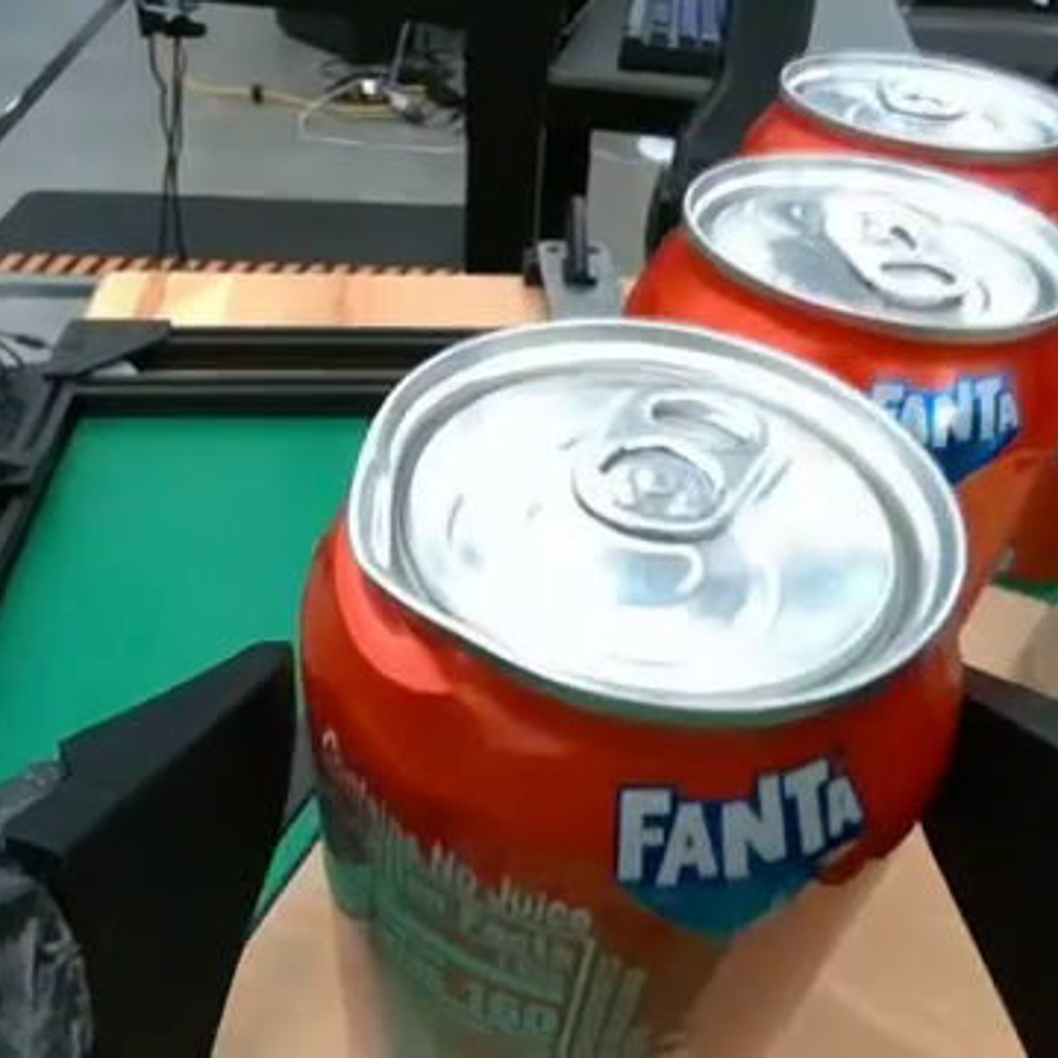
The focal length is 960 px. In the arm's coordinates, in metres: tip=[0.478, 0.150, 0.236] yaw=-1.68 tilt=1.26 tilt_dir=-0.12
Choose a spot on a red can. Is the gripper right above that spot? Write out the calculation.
Red can: at (862, 263)
Where the gripper would land: (595, 704)
Gap right in the image ≈ 0.035 m
Gap up in the image ≈ 0.043 m
Image right, in the arm's axes = (cos(yaw), sin(yaw)) = (cos(-1.68), sin(-1.68)) = (-0.109, -0.994)
Image up, in the arm's axes = (-sin(yaw), cos(yaw)) = (0.994, -0.109)
Move = gap right * image right + gap up * image up = 0.035 * (-0.109, -0.994) + 0.043 * (0.994, -0.109) = (0.039, -0.039) m
Goal = tip + move = (0.478, 0.150) + (0.039, -0.039) = (0.517, 0.111) m
Length of the move = sqrt(0.039^2 + (-0.039)^2) = 0.055 m
Lined up (within 0.02 m)? 0.055 >= 0.02, so no
